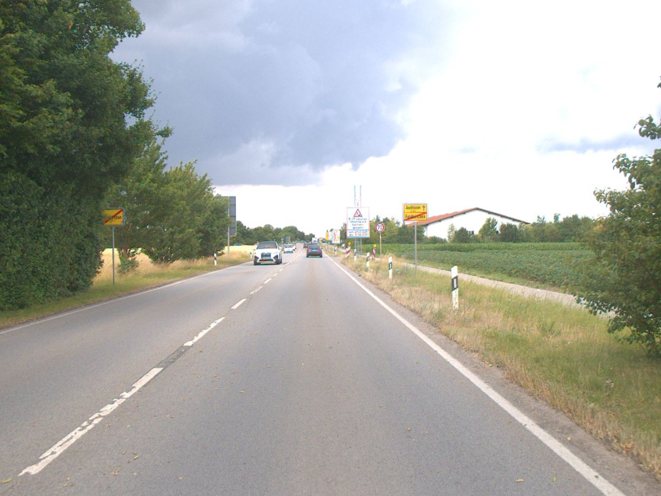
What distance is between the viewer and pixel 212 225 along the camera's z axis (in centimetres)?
5296

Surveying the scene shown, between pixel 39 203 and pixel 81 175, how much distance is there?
2789 mm

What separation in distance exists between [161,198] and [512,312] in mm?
23264

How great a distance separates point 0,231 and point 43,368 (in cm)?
828

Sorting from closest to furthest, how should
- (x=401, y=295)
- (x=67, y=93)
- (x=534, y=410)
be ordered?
1. (x=534, y=410)
2. (x=67, y=93)
3. (x=401, y=295)

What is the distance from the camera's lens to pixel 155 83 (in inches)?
793

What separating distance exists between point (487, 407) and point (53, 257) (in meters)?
16.1

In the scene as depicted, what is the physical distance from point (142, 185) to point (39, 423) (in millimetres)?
28214

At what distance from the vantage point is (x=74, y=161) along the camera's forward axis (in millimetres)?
19242

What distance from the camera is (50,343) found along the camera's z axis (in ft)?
37.6

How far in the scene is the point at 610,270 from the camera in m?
9.09

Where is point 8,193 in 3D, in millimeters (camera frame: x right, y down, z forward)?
(-7348, -1189, 16104)

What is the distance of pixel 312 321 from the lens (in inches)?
564

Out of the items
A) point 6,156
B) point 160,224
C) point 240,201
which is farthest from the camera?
point 240,201

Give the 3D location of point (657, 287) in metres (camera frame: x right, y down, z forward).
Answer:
(3.85, 0.44, 8.36)

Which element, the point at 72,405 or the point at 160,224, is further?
the point at 160,224

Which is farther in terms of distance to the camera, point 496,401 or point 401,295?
point 401,295

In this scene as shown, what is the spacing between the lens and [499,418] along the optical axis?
6.44m

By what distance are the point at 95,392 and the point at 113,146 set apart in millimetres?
15371

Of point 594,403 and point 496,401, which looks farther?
point 496,401

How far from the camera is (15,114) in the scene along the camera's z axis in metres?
14.1

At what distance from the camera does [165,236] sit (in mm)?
42535

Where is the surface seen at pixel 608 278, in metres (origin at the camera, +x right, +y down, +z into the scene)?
(3.63, 0.38, 9.26)
